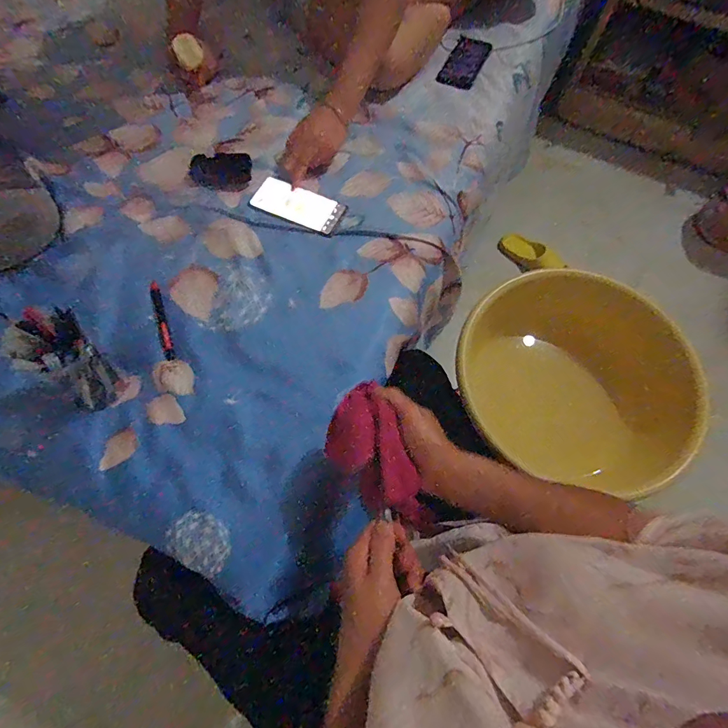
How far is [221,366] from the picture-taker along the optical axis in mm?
610

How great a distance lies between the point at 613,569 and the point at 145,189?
2.813 ft

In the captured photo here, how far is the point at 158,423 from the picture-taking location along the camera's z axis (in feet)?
1.870

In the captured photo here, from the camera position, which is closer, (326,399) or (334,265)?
(326,399)

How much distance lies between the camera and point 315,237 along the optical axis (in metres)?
0.713

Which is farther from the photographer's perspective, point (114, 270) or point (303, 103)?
point (303, 103)

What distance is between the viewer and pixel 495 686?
254 mm

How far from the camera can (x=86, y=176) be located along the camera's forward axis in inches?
29.83

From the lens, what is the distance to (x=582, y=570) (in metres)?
0.299

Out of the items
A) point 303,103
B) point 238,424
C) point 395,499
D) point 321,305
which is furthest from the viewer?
point 303,103

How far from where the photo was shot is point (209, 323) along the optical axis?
0.633 m

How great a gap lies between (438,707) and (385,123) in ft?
2.889

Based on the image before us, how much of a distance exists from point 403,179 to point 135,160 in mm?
498

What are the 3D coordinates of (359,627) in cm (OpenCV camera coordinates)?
(-0.3, 22.2, 35.2)

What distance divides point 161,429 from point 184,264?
10.94 inches

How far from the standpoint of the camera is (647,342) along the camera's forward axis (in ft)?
2.173

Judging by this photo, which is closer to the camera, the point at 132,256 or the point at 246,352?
the point at 246,352

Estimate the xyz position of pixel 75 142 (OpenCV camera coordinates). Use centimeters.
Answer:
(-55.1, -42.4, 79.8)

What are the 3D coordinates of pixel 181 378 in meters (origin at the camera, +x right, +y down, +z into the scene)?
(-0.262, 0.021, 0.598)

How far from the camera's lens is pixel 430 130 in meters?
0.828

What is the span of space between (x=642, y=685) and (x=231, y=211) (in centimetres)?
76.7

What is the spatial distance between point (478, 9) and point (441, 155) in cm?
53.9

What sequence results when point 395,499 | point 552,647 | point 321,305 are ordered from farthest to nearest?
point 321,305, point 395,499, point 552,647
